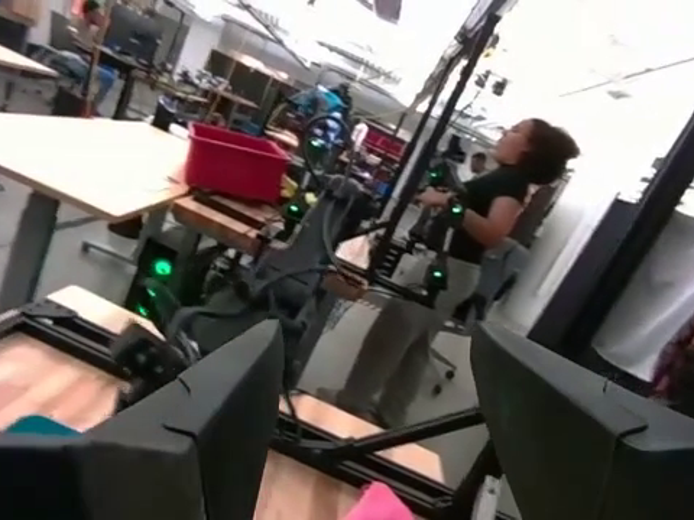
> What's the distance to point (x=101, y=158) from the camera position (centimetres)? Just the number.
190.4
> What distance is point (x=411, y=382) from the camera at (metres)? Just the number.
2.380
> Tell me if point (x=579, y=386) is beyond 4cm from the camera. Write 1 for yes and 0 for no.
1
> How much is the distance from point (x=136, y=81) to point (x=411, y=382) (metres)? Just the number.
4.378
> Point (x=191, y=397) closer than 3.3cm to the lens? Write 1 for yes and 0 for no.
0
